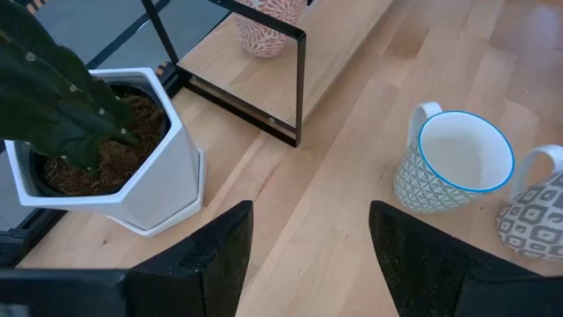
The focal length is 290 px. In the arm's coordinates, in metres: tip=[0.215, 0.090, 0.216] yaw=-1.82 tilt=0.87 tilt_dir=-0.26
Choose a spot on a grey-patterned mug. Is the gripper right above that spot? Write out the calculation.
Grey-patterned mug: pixel (530, 217)
Spot straight below the gripper: (292, 285)
Gap right in the picture ≈ 0.231 m
Gap up in the picture ≈ 0.052 m
Picture right, in the arm's axes = (cos(yaw), sin(yaw)) = (cos(-1.82), sin(-1.82)) = (-0.247, -0.969)
Picture up, in the arm's axes = (-sin(yaw), cos(yaw)) = (0.969, -0.247)
Move = gap right · picture right + gap up · picture up = 0.231 · (-0.247, -0.969) + 0.052 · (0.969, -0.247) = (-0.007, -0.237) m
Target = tip + move = (0.215, 0.090) + (-0.007, -0.237) = (0.208, -0.147) m
Length of the move = √((-0.007)² + (-0.237)²) = 0.237 m
Lined up (within 0.02 m)? 0.237 ≥ 0.02, so no
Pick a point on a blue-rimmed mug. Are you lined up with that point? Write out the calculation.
Blue-rimmed mug: pixel (456, 166)
Spot straight below the gripper: (292, 285)
Gap right in the picture ≈ 0.176 m
Gap up in the picture ≈ 0.110 m
Picture right, in the arm's axes = (cos(yaw), sin(yaw)) = (cos(-1.82), sin(-1.82)) = (-0.247, -0.969)
Picture up, in the arm's axes = (-sin(yaw), cos(yaw)) = (0.969, -0.247)
Move = gap right · picture right + gap up · picture up = 0.176 · (-0.247, -0.969) + 0.110 · (0.969, -0.247) = (0.063, -0.198) m
Target = tip + move = (0.215, 0.090) + (0.063, -0.198) = (0.278, -0.108) m
Length of the move = √(0.063² + (-0.198)²) = 0.208 m
Lined up (within 0.02 m)? 0.208 ≥ 0.02, so no
